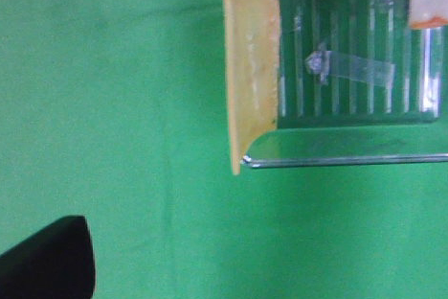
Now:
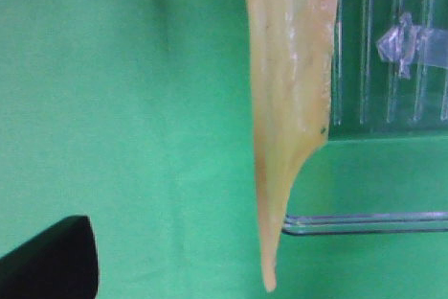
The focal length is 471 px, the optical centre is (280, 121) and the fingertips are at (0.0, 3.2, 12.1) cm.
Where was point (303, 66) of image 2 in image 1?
[259, 71]
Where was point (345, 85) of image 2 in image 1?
[287, 90]
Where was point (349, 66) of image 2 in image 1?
[289, 77]
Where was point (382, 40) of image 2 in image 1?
[308, 60]
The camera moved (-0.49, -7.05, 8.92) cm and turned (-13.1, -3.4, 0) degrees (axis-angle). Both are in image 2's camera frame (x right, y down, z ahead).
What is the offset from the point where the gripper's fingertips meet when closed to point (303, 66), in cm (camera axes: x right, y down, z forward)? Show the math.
Match in image 1: (259, 71)
Lens distortion: small
Corrected for the turn = (259, 71) rotated by (13.1, 3.4, 0) degrees = (287, -43)
Parallax in y = -43 - 66 = -109 px
Pixels from centre = -43 - 121 = -164 px
Depth = (focal length * move down - pixels from centre * move ahead) / parallax = (471 * (-7.05) - (-164) * 8.92) / (-109) = (-3320.55 - (-1462.88)) / (-109) = -1857.67 / (-109) = 17.0 cm
Right of the camera = (x - centre x) * depth / focal length = (303 - 280) * 17.0 / 471 = 0.8 cm
Down from the camera = (y - centre y) * depth / focal length = (66 - 121) * 17.0 / 471 = -2.0 cm
Offset = (right, down, depth) - fingertips = (0.8, -2.0, 17.0) - (0.0, 3.2, 12.1) = (0.8, -5.2, 4.9) cm
Is that point where the fingertips would close? no
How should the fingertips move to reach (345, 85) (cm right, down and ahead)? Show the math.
Match in image 1: (287, 90)
Lens distortion: small
Corrected for the turn = (287, 90) rotated by (13.1, 3.4, 0) degrees = (316, -22)
Parallax in y = -22 - 85 = -107 px
Pixels from centre = -22 - 121 = -143 px
Depth = (focal length * move down - pixels from centre * move ahead) / parallax = (471 * (-7.05) - (-143) * 8.92) / (-107) = (-3320.55 - (-1275.56)) / (-107) = -2044.99 / (-107) = 19.1 cm
Right of the camera = (x - centre x) * depth / focal length = (345 - 280) * 19.1 / 471 = 2.6 cm
Down from the camera = (y - centre y) * depth / focal length = (85 - 121) * 19.1 / 471 = -1.5 cm
Offset = (right, down, depth) - fingertips = (2.6, -1.5, 19.1) - (0.0, 3.2, 12.1) = (2.6, -4.7, 7.0) cm
Is that point where the fingertips would close? no
